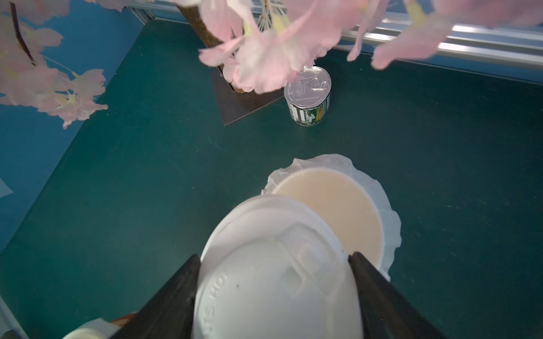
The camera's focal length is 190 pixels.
(1) Depth to the small can at 308,97, please. [cm] Round it. Answer in a sentence.
Solution: In camera coordinates, the small can at 308,97 has a depth of 31 centimeters.
(2) For this image, is the camera closer to the leak-proof paper at 388,211 or not, when compared with the white domed lid at 273,281? True or false?
Solution: False.
(3) How far does point 332,164 lie from the point of view of this shot in cm? Round it. Answer in a sentence.
Solution: By my estimate, point 332,164 is 16 centimeters from the camera.
(4) Depth estimate for point 319,126, please. [cm] Round it. Answer in a sentence.
Solution: Point 319,126 has a depth from the camera of 35 centimeters.
(5) What's the distance to point 434,296 from the camera position in cm? Round it. Answer in a sentence.
Solution: Relative to the camera, point 434,296 sits at a depth of 25 centimeters.
(6) Which has more distance from the camera: point 92,173 or point 469,187? Answer in a sentence.
Solution: Of point 469,187 and point 92,173, the one sitting further away is point 92,173.
